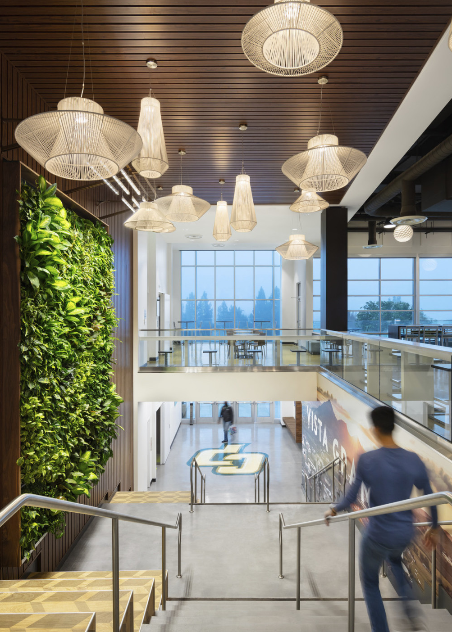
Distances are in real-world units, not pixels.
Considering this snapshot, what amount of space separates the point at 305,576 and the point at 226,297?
51.6ft

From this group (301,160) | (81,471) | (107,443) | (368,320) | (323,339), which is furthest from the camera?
(368,320)

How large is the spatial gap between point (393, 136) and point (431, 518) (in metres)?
5.17

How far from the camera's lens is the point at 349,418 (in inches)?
275

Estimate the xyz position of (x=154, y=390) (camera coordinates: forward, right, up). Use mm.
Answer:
(9923, -1621, -1712)

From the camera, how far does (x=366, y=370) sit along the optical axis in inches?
239

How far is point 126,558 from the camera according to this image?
220 inches

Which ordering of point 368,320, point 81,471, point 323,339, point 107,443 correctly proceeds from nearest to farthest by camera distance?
1. point 81,471
2. point 107,443
3. point 323,339
4. point 368,320

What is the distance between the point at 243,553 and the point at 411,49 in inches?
248

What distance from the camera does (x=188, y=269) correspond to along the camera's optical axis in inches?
792

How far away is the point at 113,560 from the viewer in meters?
2.28

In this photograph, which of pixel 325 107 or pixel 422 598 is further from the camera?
pixel 325 107

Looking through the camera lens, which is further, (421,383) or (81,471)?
(81,471)

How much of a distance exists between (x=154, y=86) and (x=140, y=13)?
1179 millimetres

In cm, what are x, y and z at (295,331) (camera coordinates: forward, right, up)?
(1865, 300, -67)

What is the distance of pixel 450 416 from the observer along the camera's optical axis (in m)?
3.59

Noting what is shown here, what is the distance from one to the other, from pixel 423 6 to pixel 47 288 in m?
4.14

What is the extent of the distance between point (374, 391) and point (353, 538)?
3.47m

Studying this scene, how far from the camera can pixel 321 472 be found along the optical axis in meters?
8.56

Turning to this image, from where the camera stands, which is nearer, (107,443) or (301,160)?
(301,160)

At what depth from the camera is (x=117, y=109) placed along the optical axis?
5.41 metres

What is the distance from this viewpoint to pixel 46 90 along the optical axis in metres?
4.87

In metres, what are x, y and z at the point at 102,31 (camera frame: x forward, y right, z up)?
(3.87, -1.09, 2.51)
